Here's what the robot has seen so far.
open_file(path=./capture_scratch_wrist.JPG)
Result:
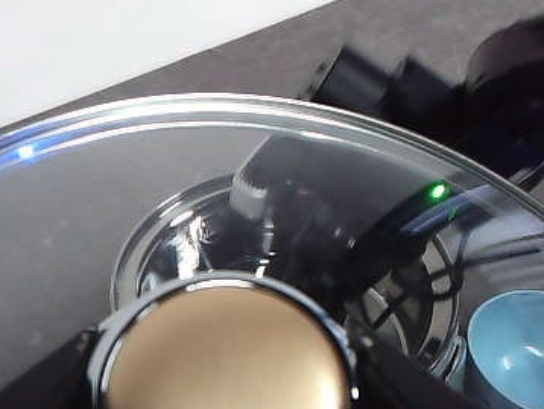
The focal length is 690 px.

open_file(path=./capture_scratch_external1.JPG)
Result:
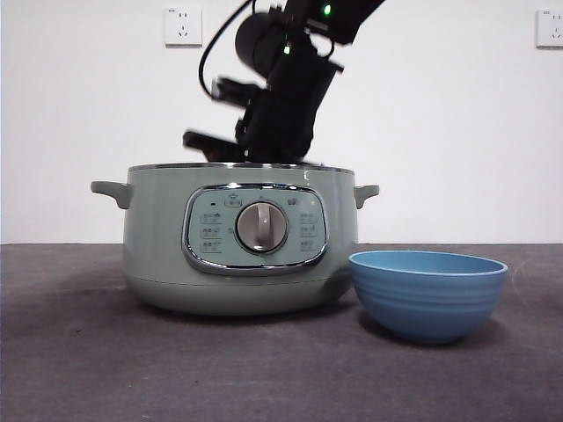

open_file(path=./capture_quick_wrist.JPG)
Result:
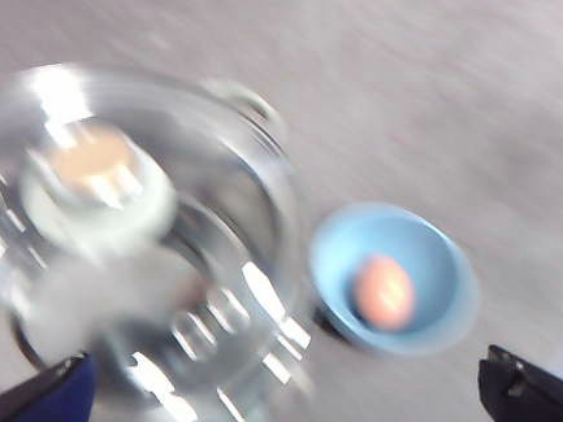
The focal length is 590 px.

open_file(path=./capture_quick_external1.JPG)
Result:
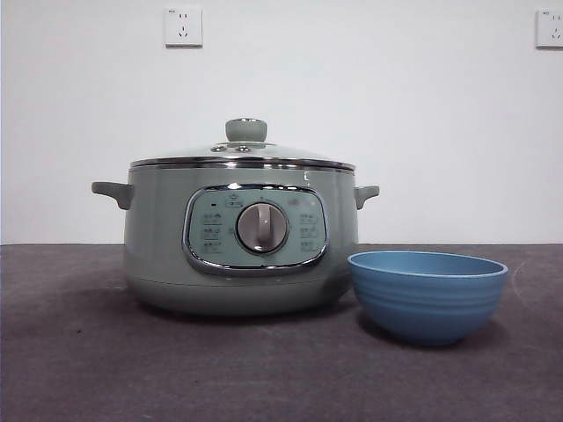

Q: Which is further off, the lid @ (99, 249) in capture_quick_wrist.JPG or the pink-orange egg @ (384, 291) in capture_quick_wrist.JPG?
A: pink-orange egg
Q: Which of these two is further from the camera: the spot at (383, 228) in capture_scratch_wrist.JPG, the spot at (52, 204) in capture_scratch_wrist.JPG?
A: spot at (383, 228) in capture_scratch_wrist.JPG
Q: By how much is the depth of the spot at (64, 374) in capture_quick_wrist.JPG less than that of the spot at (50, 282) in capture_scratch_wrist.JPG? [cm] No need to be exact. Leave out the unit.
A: 7
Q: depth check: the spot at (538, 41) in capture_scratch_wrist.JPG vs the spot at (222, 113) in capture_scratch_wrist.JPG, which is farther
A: spot at (538, 41) in capture_scratch_wrist.JPG
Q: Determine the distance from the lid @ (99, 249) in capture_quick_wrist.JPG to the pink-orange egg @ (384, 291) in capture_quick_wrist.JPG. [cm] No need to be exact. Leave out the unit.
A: 23
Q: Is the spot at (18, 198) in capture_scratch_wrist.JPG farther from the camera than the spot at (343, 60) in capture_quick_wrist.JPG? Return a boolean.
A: false
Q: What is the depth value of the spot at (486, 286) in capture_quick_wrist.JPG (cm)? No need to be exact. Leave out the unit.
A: 51
